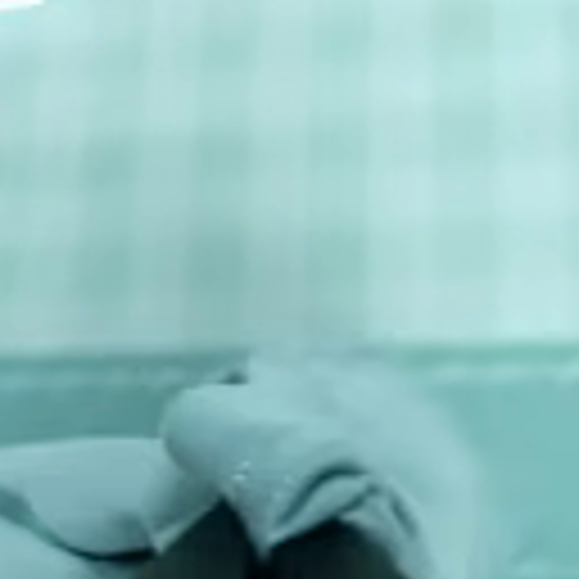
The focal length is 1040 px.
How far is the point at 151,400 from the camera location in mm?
645

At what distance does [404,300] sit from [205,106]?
0.193 m

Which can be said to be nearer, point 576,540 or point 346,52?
point 576,540

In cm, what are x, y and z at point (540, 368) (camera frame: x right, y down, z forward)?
(14.2, 4.5, 59.1)

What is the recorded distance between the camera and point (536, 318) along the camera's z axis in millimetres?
601

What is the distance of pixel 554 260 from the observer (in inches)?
23.97

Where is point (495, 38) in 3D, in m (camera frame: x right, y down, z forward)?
(0.129, -0.158, 0.660)

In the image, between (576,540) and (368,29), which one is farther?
(368,29)

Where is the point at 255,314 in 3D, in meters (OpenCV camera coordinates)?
(-0.021, 0.016, 0.644)

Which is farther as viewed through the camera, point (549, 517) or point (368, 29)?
point (368, 29)

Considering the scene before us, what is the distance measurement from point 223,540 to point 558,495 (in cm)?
43.1

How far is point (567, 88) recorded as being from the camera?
638mm

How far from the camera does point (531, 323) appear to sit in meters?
0.601

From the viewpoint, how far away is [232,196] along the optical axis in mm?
670

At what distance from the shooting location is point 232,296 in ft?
2.135

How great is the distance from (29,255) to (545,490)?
0.364 m

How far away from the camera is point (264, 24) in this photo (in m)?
0.702

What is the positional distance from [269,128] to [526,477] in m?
0.275

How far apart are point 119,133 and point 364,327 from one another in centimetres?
22.0

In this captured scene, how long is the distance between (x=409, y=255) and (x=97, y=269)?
0.672ft

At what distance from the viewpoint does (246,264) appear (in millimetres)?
654
